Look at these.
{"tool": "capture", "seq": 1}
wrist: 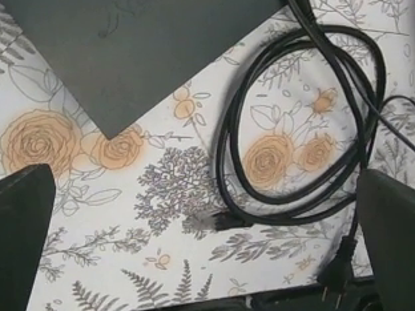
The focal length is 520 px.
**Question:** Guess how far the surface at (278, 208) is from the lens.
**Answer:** Approximately 14.4 inches.

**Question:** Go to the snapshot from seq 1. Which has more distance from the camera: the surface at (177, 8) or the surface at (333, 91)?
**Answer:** The surface at (333, 91).

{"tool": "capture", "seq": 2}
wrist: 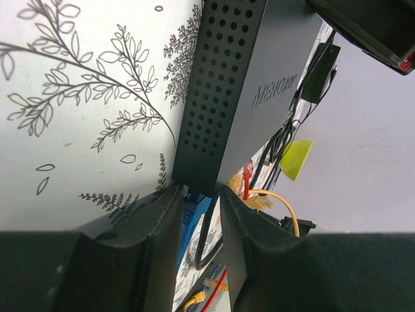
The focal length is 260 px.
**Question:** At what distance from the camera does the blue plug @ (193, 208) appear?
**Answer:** Approximately 6.1 inches.

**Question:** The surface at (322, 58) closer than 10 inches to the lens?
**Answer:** No.

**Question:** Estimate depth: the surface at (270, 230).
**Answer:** Approximately 3.1 inches.

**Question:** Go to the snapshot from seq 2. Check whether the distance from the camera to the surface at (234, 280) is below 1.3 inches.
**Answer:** No.

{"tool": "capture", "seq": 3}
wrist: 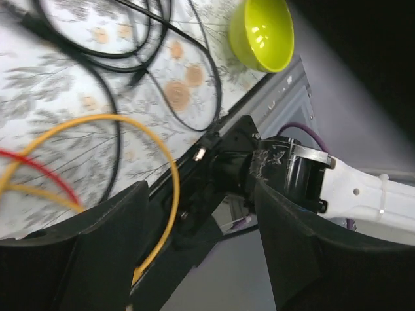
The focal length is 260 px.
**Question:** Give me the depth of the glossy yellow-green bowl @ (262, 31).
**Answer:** Approximately 15.3 inches.

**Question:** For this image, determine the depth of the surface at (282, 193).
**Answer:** Approximately 9.8 inches.

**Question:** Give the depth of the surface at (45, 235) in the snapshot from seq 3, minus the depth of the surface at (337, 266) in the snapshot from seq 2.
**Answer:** 1.6 inches.

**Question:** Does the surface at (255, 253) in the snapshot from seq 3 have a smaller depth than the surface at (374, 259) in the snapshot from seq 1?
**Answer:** No.

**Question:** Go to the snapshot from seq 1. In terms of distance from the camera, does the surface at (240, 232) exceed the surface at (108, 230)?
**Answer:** Yes.

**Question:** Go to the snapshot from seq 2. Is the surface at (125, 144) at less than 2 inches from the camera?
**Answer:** No.

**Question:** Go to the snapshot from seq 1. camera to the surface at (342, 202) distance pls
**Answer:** Approximately 15.2 inches.

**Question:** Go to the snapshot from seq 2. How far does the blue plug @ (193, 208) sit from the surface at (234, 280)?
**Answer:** Approximately 3.1 inches.

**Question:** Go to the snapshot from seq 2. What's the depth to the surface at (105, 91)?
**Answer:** Approximately 3.0 inches.

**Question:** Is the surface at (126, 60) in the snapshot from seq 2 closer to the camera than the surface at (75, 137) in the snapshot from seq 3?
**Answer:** Yes.

